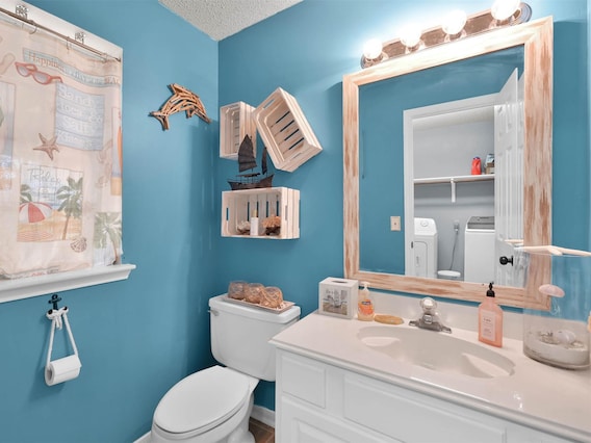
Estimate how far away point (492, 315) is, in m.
1.075
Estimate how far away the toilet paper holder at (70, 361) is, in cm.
121.2
